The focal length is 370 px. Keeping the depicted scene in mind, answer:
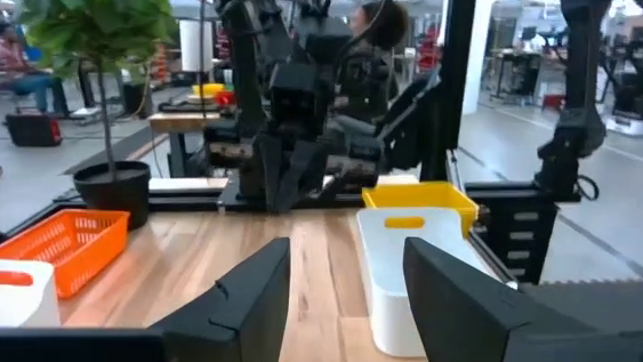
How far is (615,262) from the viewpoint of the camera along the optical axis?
7.550ft

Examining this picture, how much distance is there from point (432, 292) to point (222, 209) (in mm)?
672

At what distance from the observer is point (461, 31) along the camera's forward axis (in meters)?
0.62

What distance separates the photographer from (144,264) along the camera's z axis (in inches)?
21.67

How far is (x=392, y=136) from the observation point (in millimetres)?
742

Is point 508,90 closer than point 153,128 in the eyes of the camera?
No

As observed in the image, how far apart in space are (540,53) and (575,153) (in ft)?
17.27

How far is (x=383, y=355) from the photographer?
386 mm

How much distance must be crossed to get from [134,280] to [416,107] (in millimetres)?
560

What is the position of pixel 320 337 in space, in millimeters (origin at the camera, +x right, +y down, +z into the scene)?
(-1, 177, 411)

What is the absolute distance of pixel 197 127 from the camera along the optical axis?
176.0 cm

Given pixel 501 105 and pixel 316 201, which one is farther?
pixel 501 105

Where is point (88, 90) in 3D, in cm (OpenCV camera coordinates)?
(-344.4, -133.2, 544.0)

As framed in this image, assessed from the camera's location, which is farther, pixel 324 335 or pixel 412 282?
pixel 324 335

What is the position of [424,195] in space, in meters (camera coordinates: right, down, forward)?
(0.181, 0.027, 0.652)

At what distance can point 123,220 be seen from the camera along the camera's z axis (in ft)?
1.89

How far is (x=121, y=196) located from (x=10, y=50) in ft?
17.68

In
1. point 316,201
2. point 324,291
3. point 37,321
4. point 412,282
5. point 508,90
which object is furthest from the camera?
point 508,90

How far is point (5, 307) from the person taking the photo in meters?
0.41

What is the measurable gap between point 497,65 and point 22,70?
6.21 meters

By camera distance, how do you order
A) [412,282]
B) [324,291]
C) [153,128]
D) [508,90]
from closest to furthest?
[412,282]
[324,291]
[153,128]
[508,90]

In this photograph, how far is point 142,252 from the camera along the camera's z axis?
58.3cm

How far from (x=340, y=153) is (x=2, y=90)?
18.954 feet
